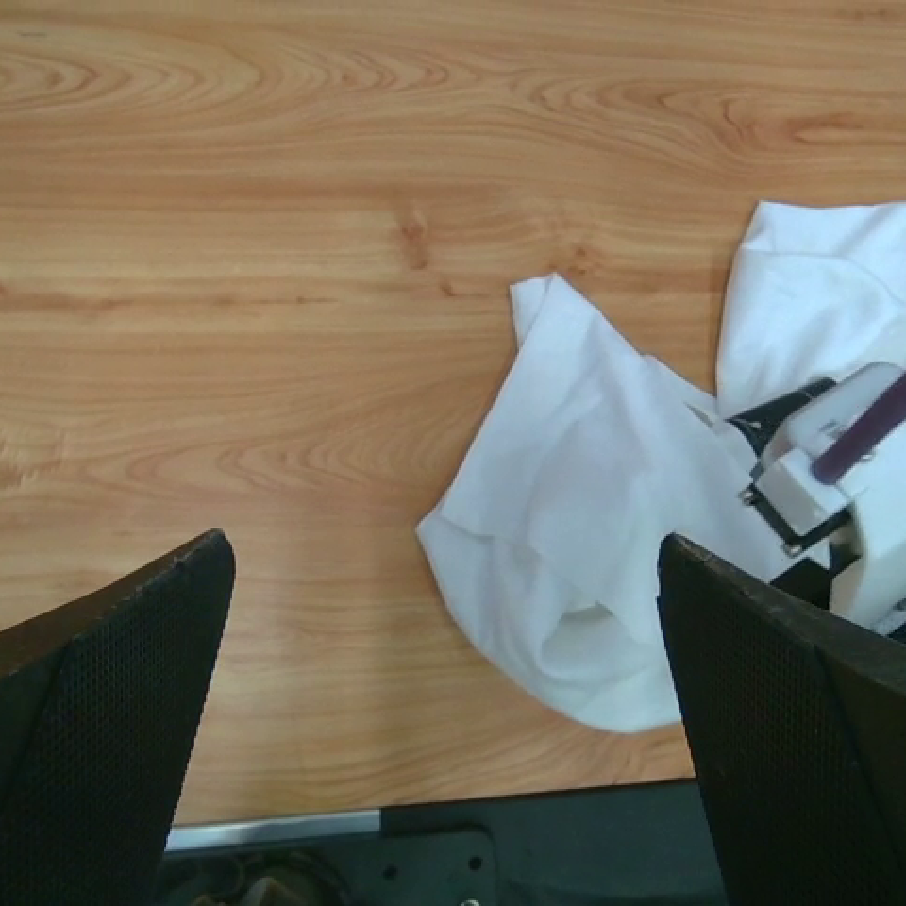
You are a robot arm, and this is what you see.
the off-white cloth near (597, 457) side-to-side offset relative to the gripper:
right 7.1 centimeters
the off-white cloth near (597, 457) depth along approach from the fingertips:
14.8 centimeters
